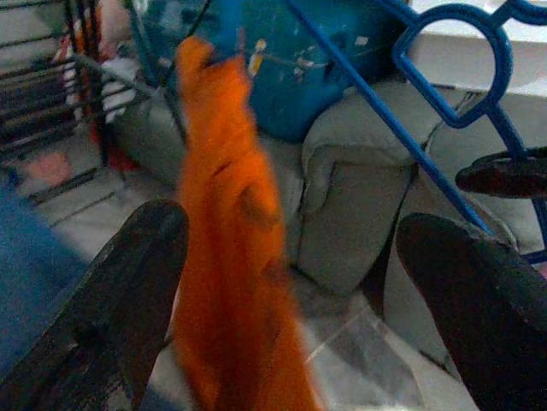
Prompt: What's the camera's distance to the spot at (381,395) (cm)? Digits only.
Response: 79

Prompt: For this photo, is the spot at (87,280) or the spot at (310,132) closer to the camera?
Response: spot at (87,280)

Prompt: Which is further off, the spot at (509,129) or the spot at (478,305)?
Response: spot at (509,129)

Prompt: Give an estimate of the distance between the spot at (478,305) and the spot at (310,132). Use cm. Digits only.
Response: 63

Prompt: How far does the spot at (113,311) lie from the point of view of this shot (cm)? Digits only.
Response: 6

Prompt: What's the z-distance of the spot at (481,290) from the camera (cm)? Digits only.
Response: 7

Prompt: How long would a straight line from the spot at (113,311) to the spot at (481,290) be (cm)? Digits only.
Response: 7

